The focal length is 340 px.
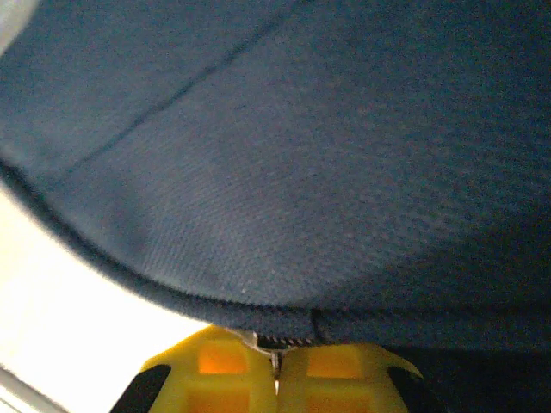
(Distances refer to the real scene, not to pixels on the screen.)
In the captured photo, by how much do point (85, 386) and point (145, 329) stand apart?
0.089m

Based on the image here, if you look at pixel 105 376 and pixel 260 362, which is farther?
pixel 105 376

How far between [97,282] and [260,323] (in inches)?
6.40

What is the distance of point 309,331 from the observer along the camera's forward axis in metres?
0.071

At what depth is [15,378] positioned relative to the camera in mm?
267

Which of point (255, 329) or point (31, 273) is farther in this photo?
point (31, 273)

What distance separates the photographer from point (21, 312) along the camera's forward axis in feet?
0.775

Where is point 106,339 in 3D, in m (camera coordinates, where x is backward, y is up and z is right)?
(-0.215, -0.085, -0.107)

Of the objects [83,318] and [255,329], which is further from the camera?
[83,318]

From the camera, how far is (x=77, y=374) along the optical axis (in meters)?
0.238

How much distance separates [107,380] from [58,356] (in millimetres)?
43

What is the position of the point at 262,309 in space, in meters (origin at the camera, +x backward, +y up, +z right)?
(-0.077, -0.023, -0.003)

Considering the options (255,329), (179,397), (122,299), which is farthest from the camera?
(122,299)

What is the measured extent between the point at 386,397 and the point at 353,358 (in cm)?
1.5

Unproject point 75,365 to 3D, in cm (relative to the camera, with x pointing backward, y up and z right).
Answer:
(-23.4, -11.1, -13.9)

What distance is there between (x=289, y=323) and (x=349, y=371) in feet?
0.051

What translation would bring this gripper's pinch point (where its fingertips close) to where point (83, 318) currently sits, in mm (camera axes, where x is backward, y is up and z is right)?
(-121, -38, -123)

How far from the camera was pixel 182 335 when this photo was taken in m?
0.190

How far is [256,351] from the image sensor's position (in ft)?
0.236

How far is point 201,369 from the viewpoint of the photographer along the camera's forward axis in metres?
0.065

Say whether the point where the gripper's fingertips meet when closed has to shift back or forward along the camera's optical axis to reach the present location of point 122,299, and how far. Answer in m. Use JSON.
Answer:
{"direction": "forward", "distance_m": 0.104}

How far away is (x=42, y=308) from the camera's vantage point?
0.227 meters

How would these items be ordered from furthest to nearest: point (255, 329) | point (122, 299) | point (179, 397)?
point (122, 299) → point (255, 329) → point (179, 397)

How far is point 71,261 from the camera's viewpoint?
0.665 ft

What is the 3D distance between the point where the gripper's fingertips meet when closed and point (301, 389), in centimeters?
3.7
